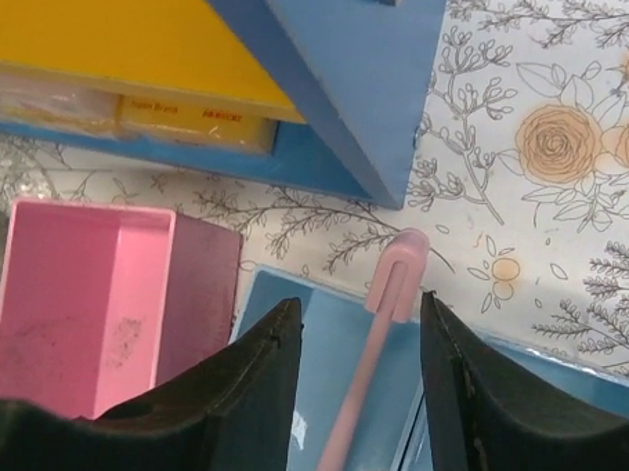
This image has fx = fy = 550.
What's the straight distance from point (22,6) over to point (220,202) (cm)? Leave out the unit.
Answer:
14.5
Range to point (295,102) (cm)? Leave out the unit.
Answer:
12.6
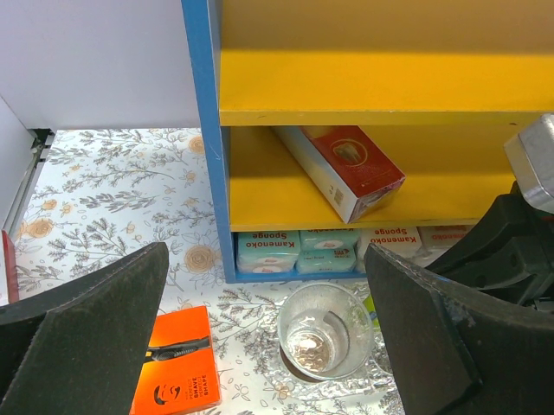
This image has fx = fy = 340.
What's the straight distance from point (481,234) over to point (409,281) (cm)? Leave out the unit.
Answer:
15.0
Range to point (137,34) (cm)? Leave out the unit.
Answer:
44.0
